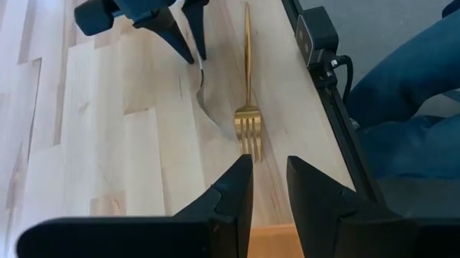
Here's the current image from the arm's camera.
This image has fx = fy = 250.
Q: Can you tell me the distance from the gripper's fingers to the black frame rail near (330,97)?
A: 17.5 centimeters
